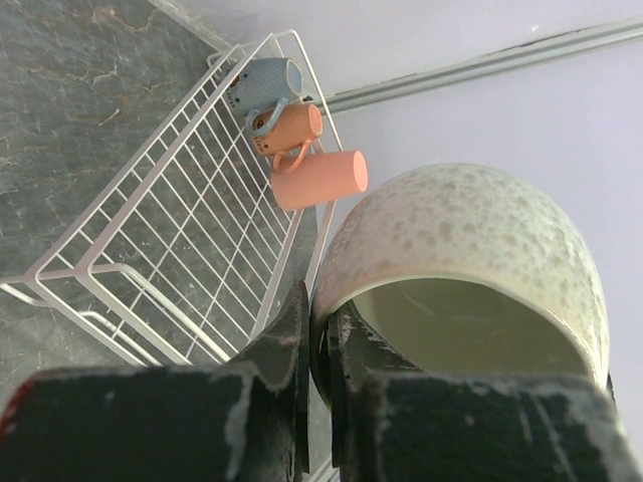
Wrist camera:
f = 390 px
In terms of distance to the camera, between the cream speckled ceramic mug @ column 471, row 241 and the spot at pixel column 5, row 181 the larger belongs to the spot at pixel column 5, row 181.
